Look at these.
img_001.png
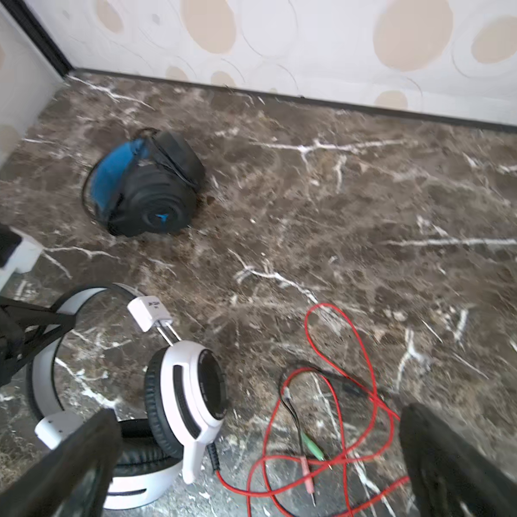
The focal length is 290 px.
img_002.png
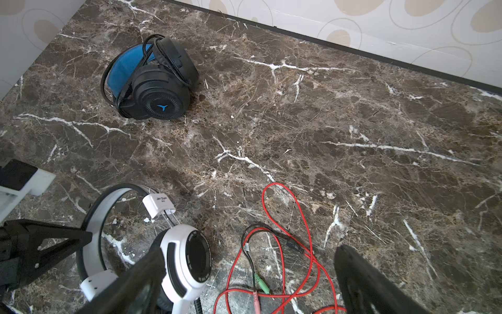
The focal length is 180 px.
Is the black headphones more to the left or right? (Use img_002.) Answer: Left
